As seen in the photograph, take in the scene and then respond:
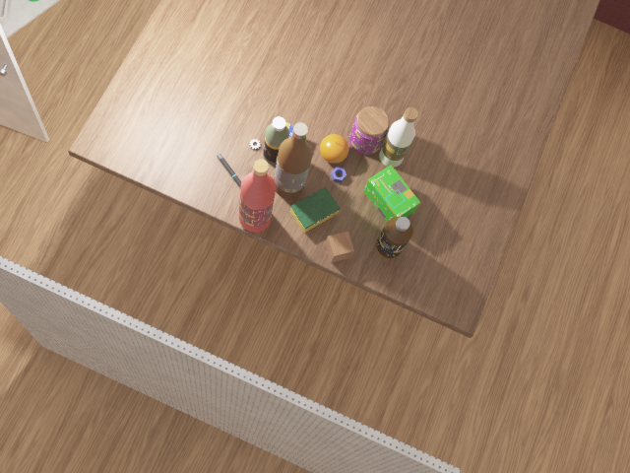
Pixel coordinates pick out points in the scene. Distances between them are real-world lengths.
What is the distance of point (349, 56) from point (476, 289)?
0.68m

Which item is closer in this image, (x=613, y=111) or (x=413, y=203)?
(x=413, y=203)

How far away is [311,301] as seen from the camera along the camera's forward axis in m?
2.69

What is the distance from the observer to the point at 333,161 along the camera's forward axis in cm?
203.9

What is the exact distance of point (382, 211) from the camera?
2.03m

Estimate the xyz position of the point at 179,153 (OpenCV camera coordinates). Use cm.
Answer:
(-32.7, -20.1, 204.1)

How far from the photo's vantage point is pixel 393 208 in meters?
1.98

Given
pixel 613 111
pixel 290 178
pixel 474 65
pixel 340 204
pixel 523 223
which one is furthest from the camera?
pixel 613 111

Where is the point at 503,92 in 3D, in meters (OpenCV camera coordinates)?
(0.490, -0.375, 2.197)

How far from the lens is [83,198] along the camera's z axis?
8.909ft

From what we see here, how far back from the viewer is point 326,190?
79.34 inches

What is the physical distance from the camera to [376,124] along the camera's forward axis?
2000mm

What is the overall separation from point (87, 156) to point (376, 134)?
2.262 ft

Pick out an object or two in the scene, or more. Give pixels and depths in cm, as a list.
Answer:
- sponge (314, 209): 199.6 cm

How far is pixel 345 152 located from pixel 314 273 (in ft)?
2.50

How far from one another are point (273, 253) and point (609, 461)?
4.053 feet

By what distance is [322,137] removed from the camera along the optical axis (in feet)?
6.88

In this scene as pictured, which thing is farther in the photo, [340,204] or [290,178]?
[340,204]
